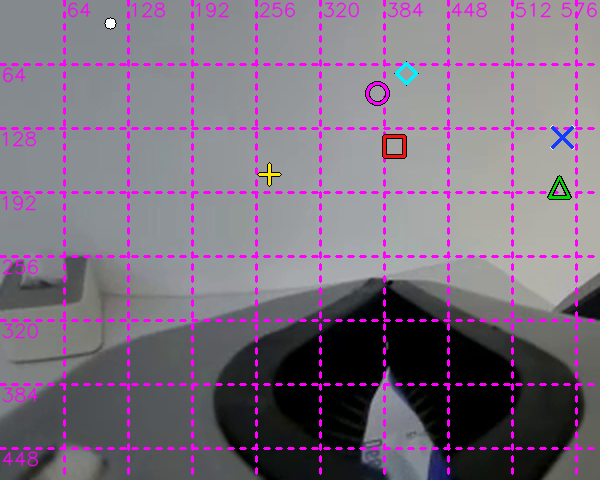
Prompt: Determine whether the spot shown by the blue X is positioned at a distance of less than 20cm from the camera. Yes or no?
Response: No

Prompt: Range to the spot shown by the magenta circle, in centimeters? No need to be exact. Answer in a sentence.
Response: The distance from the camera to the spot shown by the magenta circle is 38cm.

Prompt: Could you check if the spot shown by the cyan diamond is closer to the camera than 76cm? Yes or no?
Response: Yes

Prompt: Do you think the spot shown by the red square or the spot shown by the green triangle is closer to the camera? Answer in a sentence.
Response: Between the spot shown by the green triangle and the spot shown by the red square, the nearer to the camera turns out to be the spot shown by the red square.

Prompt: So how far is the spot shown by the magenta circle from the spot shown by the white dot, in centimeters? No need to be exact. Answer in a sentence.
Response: Taking depth into account, the spot shown by the magenta circle and the spot shown by the white dot are 36cm apart.

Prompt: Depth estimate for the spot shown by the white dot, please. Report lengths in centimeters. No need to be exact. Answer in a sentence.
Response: The photo places the spot shown by the white dot at a depth of 29cm.

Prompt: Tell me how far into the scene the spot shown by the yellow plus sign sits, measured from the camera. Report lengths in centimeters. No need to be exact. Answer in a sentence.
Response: The z-distance from the camera to the spot shown by the yellow plus sign is 41cm.

